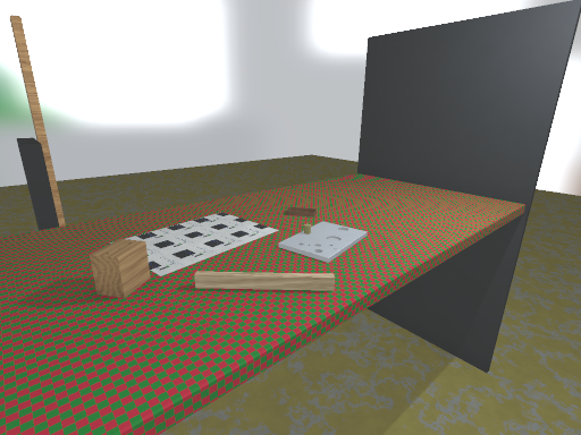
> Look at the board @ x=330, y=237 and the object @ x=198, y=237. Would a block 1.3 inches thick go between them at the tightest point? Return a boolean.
True
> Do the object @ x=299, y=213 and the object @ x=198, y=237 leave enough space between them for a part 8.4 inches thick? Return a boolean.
False
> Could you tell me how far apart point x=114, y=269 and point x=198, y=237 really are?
9.9 inches
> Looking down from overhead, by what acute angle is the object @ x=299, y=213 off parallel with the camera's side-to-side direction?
11°
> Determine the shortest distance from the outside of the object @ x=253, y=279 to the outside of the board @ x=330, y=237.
3.4 inches
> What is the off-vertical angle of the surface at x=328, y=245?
87°
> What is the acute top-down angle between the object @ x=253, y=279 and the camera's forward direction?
90°
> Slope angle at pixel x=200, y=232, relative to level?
0°
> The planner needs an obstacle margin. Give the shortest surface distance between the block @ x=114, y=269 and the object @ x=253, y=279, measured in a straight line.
3.4 inches
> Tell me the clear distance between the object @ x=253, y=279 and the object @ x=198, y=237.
2.7 inches
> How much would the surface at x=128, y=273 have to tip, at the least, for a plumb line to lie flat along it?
0°
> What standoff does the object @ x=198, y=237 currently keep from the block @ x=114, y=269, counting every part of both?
0.5 inches
